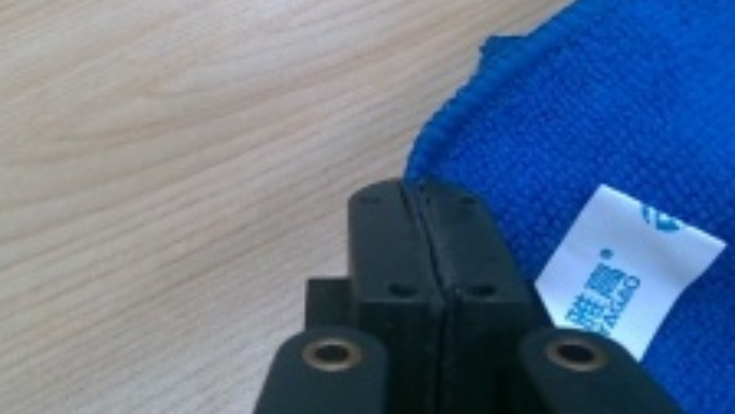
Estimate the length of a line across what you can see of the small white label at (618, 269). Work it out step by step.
Real size ≈ 2.1 cm
Endpoints: (566, 234), (672, 306)
Apparent size = √((672 - 566)² + (306 - 234)²) = 128 px
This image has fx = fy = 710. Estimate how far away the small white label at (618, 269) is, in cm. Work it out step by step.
Depth = focal length × real size / apparent size = 710 × 2.1 / 128 = 11.6 cm
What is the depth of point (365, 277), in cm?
8.4
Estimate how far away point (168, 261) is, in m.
0.142
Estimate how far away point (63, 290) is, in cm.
13.8
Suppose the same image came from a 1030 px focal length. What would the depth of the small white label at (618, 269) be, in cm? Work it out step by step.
Depth = focal length × real size / apparent size = 1030 × 2.1 / 128 = 16.9 cm
